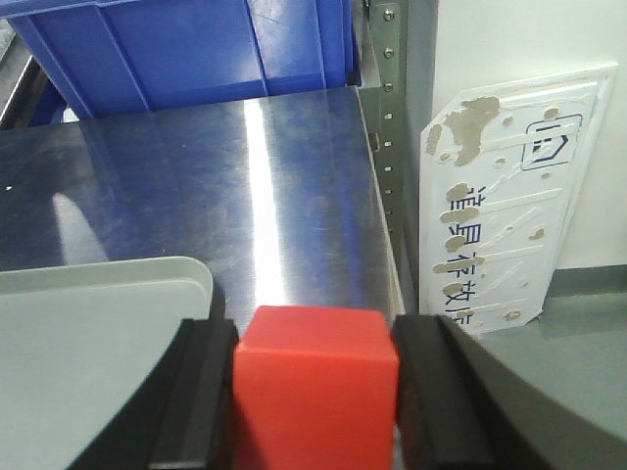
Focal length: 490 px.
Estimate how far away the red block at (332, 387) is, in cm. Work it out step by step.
Actual span ≈ 3.3 cm
Edge pixels: (232, 387), (397, 387)
Span in pixels = 397 − 232 = 165 px
Distance = focal length × actual span ÷ span in pixels = 490 × 3.3 ÷ 165 = 9.8 cm
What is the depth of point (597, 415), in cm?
101.3
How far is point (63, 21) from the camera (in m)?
0.466
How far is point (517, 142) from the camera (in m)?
0.827
